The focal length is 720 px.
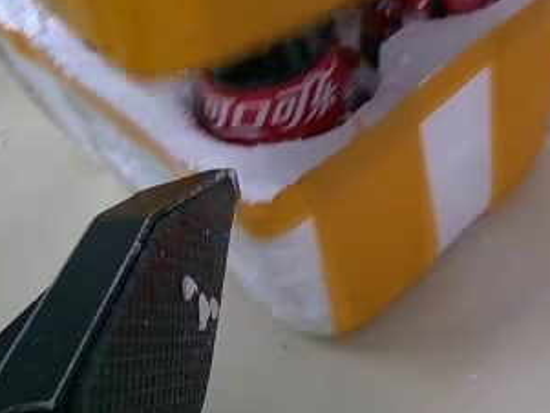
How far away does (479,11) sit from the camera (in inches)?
9.44

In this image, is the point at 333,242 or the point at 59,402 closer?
the point at 59,402

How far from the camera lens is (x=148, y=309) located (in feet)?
0.242

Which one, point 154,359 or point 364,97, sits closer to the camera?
point 154,359

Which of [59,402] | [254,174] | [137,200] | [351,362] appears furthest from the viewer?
[351,362]

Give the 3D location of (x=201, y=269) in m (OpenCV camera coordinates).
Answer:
(-0.008, 0.007, 0.088)

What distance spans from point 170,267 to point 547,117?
249 mm

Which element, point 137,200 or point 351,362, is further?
point 351,362

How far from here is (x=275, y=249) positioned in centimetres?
22.1

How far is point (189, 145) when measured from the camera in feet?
0.745

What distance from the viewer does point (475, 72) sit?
23.6 cm

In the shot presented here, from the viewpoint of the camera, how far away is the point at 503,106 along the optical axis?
257mm

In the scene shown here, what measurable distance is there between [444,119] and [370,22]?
0.151ft

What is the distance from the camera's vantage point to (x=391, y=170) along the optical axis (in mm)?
231

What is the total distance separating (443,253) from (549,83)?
0.265ft

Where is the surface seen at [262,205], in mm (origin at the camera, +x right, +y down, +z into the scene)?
(-3, 0, 207)

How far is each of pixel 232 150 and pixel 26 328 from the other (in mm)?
157

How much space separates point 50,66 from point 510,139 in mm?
180

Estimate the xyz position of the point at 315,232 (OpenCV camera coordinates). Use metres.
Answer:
(0.013, 0.008, 0.221)

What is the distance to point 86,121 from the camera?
1.009 feet

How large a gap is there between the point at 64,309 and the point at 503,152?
0.235 m

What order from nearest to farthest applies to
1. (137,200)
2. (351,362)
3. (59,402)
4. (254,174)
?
(59,402)
(137,200)
(254,174)
(351,362)

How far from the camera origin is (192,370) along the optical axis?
0.085m
